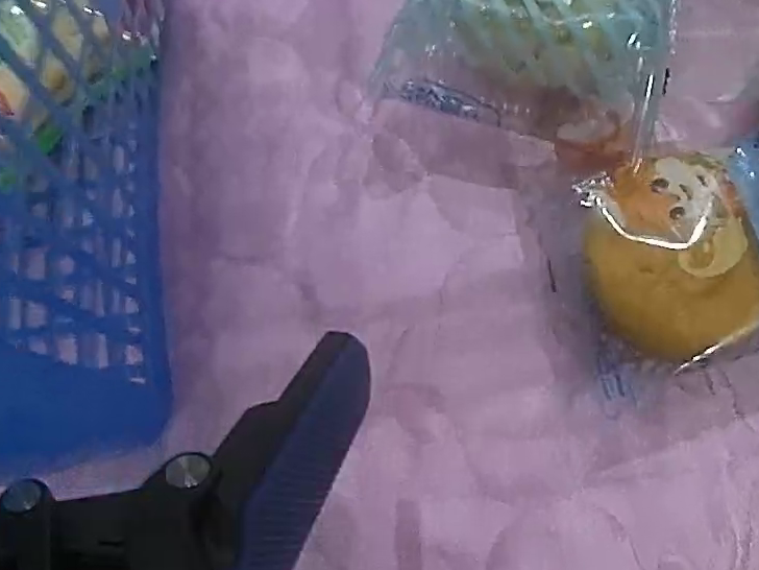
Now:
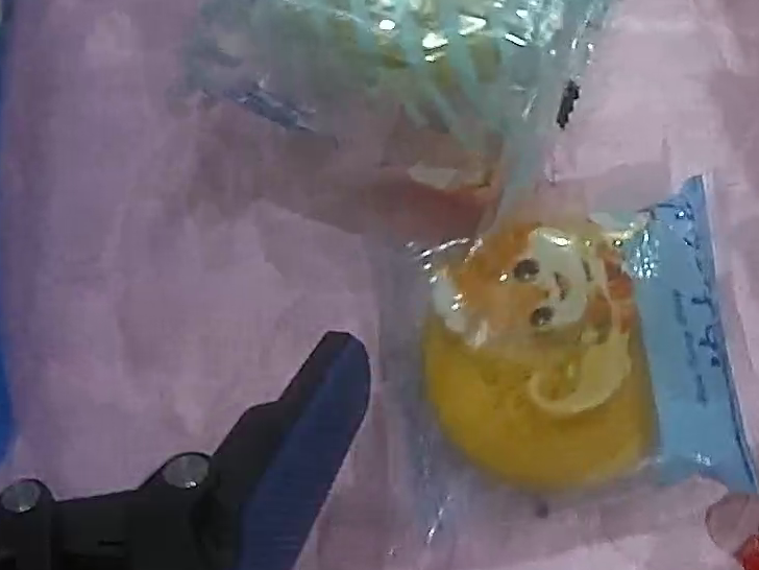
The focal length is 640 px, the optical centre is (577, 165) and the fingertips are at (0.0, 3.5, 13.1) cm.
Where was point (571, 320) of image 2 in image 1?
[699, 213]
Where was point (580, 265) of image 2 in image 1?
[696, 178]
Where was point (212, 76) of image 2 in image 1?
[388, 79]
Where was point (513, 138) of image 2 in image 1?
[636, 100]
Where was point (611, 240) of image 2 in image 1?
[714, 161]
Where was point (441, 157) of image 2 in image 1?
[584, 117]
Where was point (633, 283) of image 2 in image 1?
[736, 186]
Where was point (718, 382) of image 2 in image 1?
out of view
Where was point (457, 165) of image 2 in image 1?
[596, 122]
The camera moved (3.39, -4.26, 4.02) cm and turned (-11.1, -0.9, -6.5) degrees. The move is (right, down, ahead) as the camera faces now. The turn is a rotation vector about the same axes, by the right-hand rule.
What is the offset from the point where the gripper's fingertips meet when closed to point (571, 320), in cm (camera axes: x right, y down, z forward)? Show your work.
In image 1: (699, 213)
Lens distortion: small
Without the rotation = (699, 213) rotated by (11.1, 0.9, 6.5) degrees = (711, 103)
Disparity in y = 103 - 320 = -217 px
Pixels from centre = 103 - 165 = -62 px
Depth = (focal length · move down - pixels from centre · move ahead) / disparity = (640 · (-4.26) - (-62) · 4.02) / (-217) = (-2726.4 - (-249.24)) / (-217) = -2477.16 / (-217) = 11.4 cm
Right of the camera = (x - centre x) · depth / focal length = (571 - 577) · 11.4 / 640 = -0.1 cm
Down from the camera = (y - centre y) · depth / focal length = (320 - 165) · 11.4 / 640 = 2.8 cm
Offset = (right, down, depth) - fingertips = (-0.1, 2.8, 11.4) - (0.0, 3.5, 13.1) = (-0.1, -0.7, -1.7) cm
Between the fingers? maybe
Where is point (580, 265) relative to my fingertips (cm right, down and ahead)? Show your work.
In image 1: (696, 178)
Lens distortion: small
Without the rotation = (696, 178) rotated by (11.1, 0.9, 6.5) degrees = (713, 67)
Disparity in y = 67 - 265 = -198 px
Pixels from centre = 67 - 165 = -98 px
Depth = (focal length · move down - pixels from centre · move ahead) / disparity = (640 · (-4.26) - (-98) · 4.02) / (-198) = (-2726.4 - (-393.96)) / (-198) = -2332.44 / (-198) = 11.8 cm
Right of the camera = (x - centre x) · depth / focal length = (580 - 577) · 11.8 / 640 = 0.1 cm
Down from the camera = (y - centre y) · depth / focal length = (265 - 165) · 11.8 / 640 = 1.8 cm
Offset = (right, down, depth) - fingertips = (0.1, 1.8, 11.8) - (0.0, 3.5, 13.1) = (0.1, -1.7, -1.3) cm
Between the fingers? no
